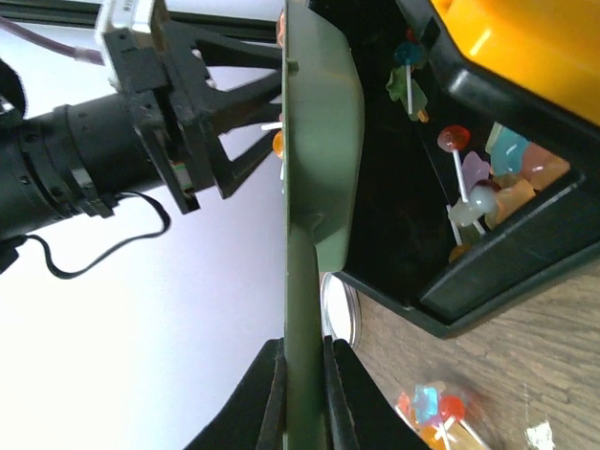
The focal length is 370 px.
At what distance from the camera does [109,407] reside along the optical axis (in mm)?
620

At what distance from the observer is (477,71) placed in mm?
82

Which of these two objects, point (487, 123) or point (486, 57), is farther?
point (487, 123)

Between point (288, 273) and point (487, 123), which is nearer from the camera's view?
point (288, 273)

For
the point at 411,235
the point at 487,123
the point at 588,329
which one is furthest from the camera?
the point at 411,235

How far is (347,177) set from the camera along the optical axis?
0.118m

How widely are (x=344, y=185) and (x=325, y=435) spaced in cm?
7.2

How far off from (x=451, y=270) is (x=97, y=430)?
692 millimetres

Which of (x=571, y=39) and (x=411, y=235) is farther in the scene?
(x=411, y=235)

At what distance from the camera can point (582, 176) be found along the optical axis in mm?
91

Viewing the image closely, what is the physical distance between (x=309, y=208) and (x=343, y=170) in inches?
0.65

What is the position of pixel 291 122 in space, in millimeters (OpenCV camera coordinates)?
(-3, -30, 109)

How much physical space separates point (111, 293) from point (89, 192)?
49.4 centimetres

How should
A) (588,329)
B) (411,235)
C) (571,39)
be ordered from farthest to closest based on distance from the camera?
1. (411,235)
2. (588,329)
3. (571,39)

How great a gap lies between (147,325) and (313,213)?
1.982 feet

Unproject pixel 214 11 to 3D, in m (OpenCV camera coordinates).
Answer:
(-0.147, -0.368, 0.640)

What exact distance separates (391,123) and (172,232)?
50.4 centimetres

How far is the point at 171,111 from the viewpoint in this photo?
0.603ft

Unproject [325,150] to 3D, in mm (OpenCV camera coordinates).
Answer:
(8, -22, 111)

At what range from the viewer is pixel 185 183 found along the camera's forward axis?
0.705ft

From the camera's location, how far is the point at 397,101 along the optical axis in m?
0.248

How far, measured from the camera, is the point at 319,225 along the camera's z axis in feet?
0.414

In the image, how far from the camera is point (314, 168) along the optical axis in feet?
0.374
